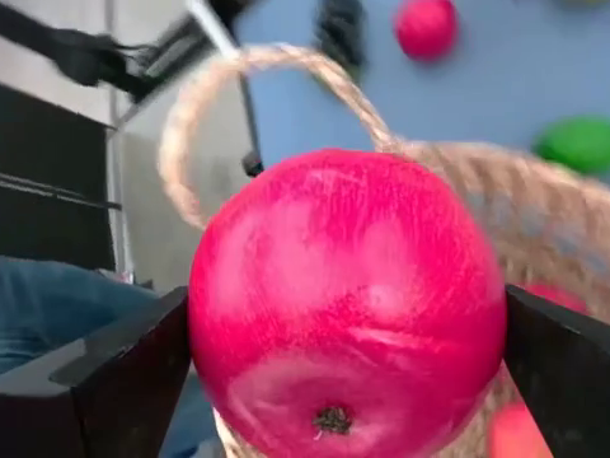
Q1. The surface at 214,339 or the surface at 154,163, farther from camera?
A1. the surface at 154,163

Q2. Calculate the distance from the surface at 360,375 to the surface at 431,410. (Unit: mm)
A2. 17 millimetres

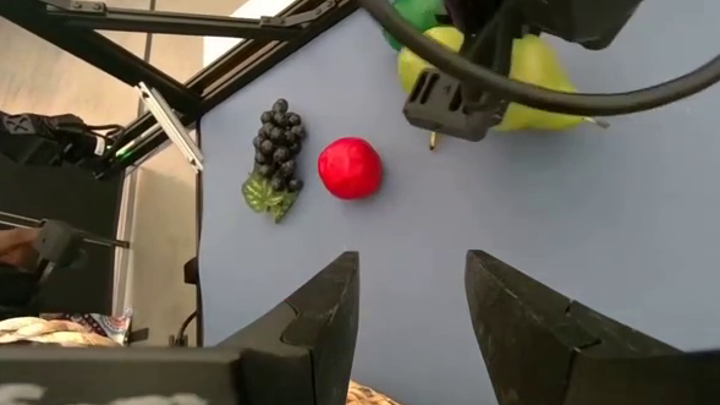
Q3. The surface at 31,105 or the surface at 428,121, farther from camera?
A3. the surface at 31,105

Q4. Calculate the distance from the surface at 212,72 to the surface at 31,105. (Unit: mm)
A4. 3880 millimetres

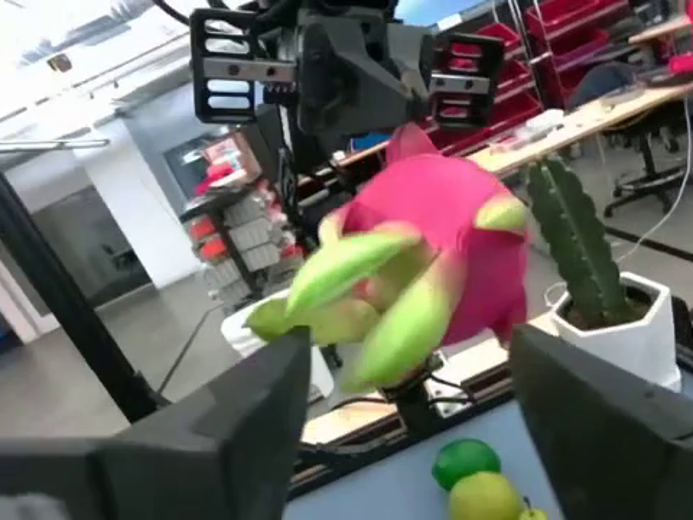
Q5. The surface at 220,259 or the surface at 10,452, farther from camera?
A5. the surface at 220,259

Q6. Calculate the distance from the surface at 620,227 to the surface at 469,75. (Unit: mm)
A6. 3150 millimetres

